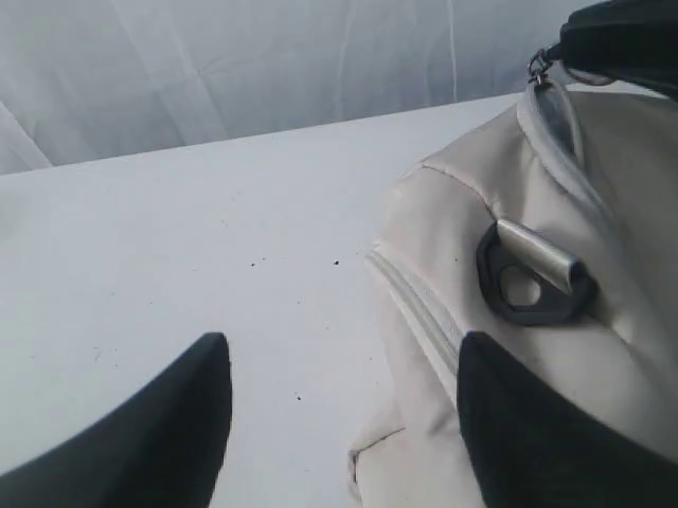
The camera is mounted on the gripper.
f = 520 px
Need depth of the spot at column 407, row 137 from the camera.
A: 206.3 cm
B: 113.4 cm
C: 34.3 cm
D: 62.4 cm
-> D
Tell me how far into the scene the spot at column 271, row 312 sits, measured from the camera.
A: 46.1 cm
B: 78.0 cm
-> A
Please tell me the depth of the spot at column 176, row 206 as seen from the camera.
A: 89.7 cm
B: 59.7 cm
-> B
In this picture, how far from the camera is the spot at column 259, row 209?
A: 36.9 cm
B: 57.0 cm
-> B
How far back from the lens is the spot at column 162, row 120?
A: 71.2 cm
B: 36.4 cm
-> A
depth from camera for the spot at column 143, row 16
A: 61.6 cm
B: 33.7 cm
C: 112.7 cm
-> A
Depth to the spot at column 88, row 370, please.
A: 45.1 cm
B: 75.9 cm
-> A
